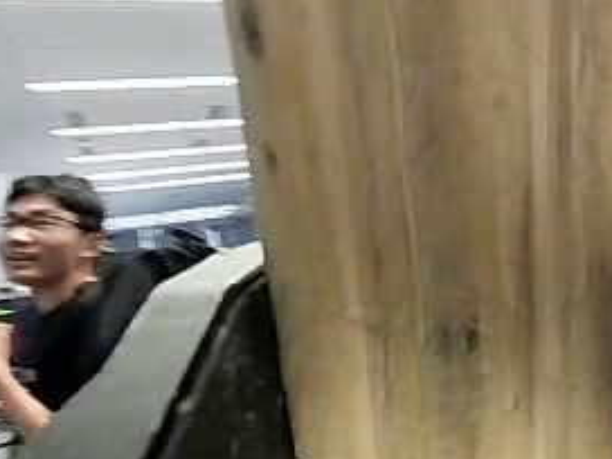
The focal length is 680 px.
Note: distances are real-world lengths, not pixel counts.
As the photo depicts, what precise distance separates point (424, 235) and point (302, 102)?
1.8cm

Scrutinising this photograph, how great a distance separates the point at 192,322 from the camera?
0.076 meters

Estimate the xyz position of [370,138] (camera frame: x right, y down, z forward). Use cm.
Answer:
(0.6, -0.9, 6.8)

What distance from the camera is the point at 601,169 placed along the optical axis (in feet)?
0.222

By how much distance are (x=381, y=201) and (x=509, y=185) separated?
1.3 cm

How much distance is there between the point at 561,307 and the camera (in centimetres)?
7.3

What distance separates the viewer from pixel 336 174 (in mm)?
70

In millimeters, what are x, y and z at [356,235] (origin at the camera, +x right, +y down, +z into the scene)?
(5, 1, 72)

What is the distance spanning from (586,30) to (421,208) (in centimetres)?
2.4

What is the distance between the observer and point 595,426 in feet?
0.260

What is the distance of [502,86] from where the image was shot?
0.214ft

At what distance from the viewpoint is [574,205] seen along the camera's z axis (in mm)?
69

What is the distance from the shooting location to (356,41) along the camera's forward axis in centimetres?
6.6

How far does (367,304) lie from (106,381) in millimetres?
26

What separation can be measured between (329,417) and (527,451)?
24 mm

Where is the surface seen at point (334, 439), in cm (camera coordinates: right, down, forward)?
(0.4, 2.5, 8.4)

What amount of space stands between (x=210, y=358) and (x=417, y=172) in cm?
2.7

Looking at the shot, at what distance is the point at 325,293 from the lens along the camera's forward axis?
76mm
